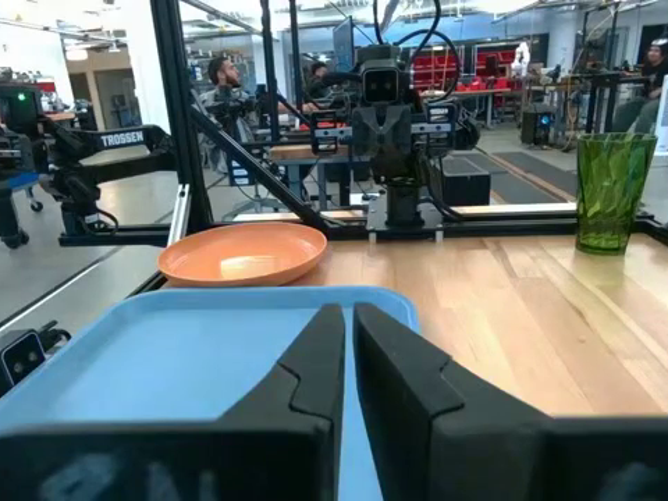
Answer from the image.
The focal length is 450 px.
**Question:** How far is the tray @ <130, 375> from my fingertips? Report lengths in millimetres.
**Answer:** 387 millimetres.

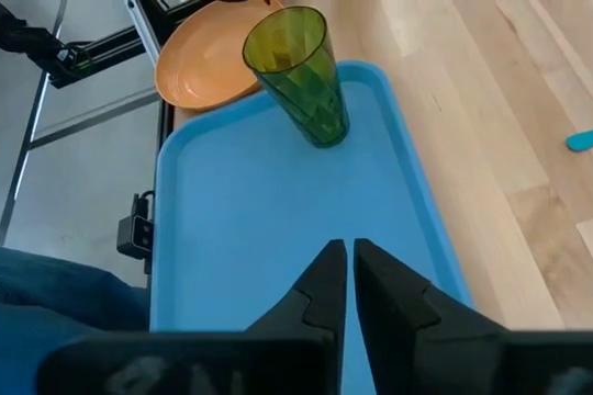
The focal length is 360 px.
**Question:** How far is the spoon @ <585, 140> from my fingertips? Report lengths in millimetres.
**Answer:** 389 millimetres.

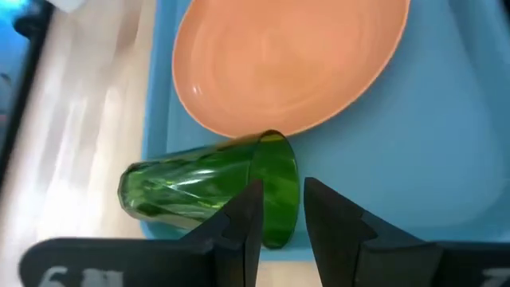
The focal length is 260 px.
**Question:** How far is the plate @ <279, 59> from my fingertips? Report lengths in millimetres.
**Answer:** 227 millimetres.

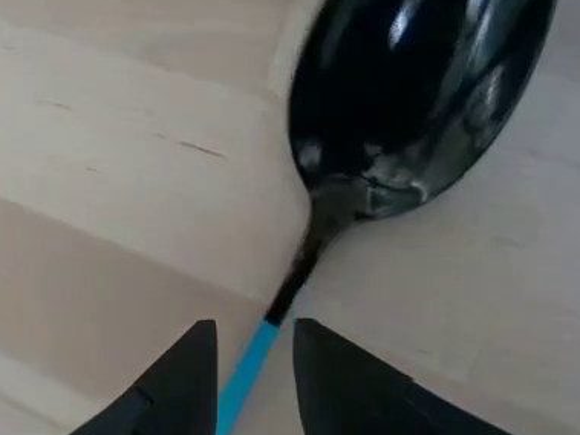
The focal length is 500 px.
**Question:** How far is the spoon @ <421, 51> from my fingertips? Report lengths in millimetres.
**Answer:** 65 millimetres.

